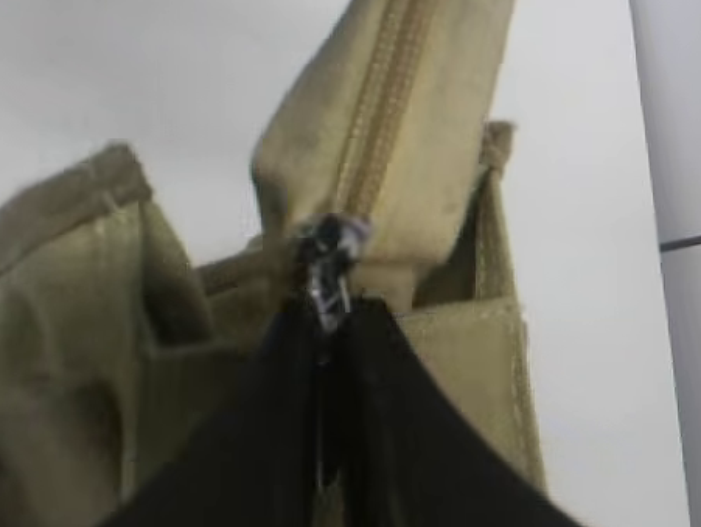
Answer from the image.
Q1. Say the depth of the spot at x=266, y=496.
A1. 0.072 metres.

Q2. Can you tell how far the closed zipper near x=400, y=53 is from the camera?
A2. 0.109 metres.

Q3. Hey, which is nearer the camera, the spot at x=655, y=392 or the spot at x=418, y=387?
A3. The spot at x=418, y=387.

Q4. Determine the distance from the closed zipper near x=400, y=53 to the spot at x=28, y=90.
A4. 0.247 metres.

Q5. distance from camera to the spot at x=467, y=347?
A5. 0.151 metres.

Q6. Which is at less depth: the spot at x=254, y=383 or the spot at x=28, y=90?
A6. The spot at x=254, y=383.

